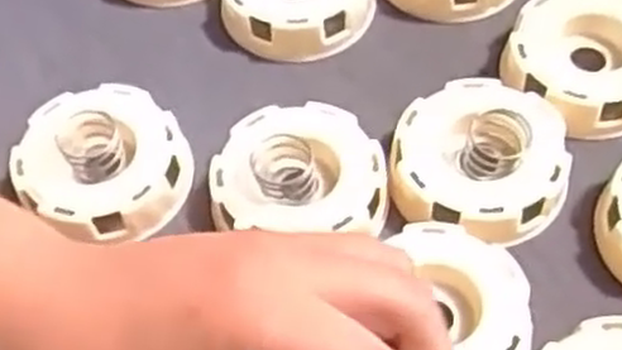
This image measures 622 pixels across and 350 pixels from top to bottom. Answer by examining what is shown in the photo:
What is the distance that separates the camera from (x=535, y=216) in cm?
32.5

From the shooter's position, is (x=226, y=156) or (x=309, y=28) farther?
(x=309, y=28)

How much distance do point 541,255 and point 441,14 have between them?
0.125 meters

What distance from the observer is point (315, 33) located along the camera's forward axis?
37.8cm

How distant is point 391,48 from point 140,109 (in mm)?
114

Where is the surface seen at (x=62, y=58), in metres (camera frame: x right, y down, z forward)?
(-0.111, -0.052, 0.401)

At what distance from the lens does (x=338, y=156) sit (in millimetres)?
341

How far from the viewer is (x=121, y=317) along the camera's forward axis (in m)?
0.214

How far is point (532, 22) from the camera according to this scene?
1.215 ft

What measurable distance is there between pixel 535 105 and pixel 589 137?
28mm

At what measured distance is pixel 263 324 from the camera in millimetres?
204

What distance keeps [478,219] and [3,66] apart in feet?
0.740

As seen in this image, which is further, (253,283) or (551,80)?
(551,80)

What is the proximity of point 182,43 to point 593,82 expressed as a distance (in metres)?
0.177

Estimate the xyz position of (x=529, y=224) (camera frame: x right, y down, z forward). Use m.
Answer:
(0.081, 0.018, 0.328)

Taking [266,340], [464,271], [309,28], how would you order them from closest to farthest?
1. [266,340]
2. [464,271]
3. [309,28]

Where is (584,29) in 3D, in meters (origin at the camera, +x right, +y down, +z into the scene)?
(0.113, -0.060, 0.371)

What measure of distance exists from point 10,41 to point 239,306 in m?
0.253

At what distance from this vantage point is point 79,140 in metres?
0.350

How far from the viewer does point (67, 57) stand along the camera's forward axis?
0.401m

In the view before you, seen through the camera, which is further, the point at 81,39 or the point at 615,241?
the point at 81,39

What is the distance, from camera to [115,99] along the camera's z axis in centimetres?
35.8

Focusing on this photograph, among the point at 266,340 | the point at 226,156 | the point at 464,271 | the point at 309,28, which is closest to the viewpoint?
the point at 266,340
